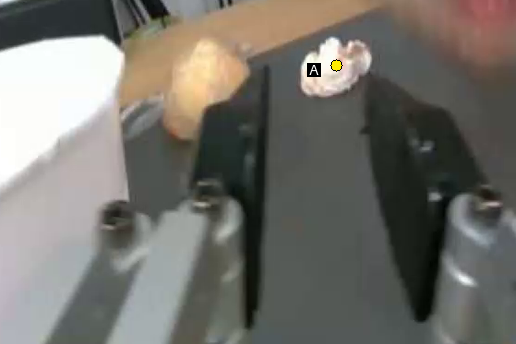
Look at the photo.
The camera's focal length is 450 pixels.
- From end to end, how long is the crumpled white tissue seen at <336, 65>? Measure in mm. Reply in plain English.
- In real life, the crumpled white tissue seen at <336, 65> is about 67 mm long.
